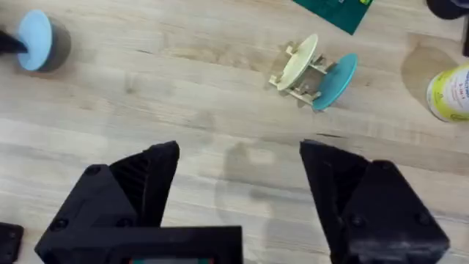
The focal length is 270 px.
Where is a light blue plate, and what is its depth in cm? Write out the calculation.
Position in the image: (335, 80)
Opposite edges: (313, 107), (357, 58)
Size in pixels = √((357 − 313)² + (107 − 58)²) = 66 px
Actual size ≈ 10.7 cm
Depth = focal length × actual size / size in pixels = 270 × 10.7 / 66 = 43.8 cm
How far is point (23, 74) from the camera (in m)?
0.54
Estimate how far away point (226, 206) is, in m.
0.52
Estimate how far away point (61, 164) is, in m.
0.52
